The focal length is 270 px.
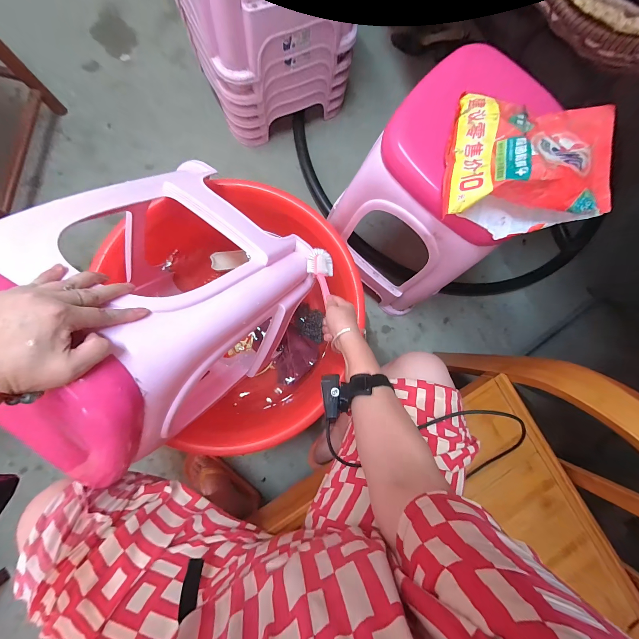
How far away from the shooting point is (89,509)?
379 millimetres

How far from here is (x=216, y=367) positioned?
2.291 feet

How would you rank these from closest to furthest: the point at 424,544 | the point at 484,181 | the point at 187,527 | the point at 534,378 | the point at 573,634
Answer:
the point at 573,634 < the point at 424,544 < the point at 484,181 < the point at 187,527 < the point at 534,378

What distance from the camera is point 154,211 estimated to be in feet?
2.098

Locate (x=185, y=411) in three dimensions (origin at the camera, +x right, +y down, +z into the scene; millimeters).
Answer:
(-293, 202, 588)

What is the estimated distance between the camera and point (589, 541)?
50.7 cm

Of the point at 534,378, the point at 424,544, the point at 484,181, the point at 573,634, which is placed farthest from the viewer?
the point at 534,378

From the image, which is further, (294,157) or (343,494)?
(294,157)

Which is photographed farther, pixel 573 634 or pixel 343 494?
pixel 343 494

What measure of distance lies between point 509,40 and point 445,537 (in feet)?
4.763

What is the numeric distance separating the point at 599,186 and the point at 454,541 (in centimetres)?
50.9

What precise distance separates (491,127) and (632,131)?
161.7 cm

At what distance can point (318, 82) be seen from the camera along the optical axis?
30.51 inches

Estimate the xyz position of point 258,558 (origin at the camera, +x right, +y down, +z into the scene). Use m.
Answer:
(-0.077, 0.299, 0.337)

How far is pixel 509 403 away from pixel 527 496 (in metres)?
0.177

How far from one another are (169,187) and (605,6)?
0.694 metres

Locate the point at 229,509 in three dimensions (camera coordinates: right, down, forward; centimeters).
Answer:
(-23.6, 49.9, 70.5)

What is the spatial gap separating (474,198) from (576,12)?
0.300 m

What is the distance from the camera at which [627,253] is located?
3.814 ft

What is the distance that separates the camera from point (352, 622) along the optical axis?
0.191 m

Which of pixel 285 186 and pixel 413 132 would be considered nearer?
pixel 413 132

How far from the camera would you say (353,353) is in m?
0.433

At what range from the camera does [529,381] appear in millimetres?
480
